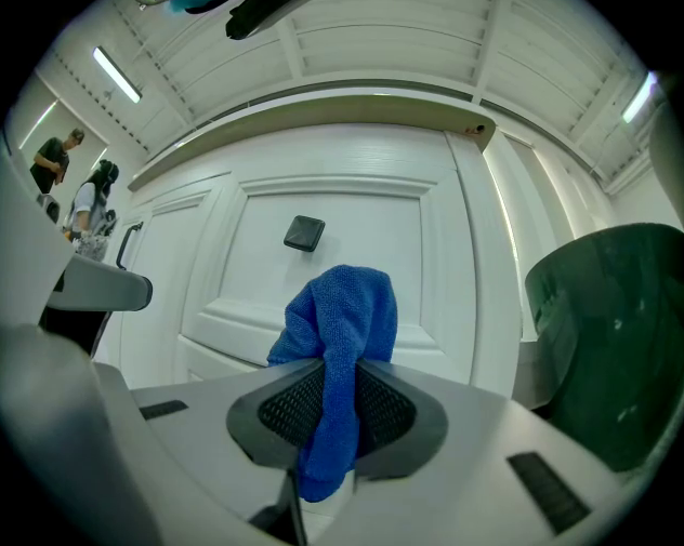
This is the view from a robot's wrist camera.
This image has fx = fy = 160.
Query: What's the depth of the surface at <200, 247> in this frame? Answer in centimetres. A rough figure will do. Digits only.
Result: 16
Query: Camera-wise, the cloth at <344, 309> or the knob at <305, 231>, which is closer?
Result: cloth
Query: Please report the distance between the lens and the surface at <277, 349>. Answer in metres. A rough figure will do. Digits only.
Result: 0.11
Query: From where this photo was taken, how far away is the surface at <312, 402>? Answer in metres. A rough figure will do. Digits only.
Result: 0.08
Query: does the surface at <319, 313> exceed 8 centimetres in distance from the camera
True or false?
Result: true
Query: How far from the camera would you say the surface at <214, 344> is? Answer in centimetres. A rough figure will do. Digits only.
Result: 13
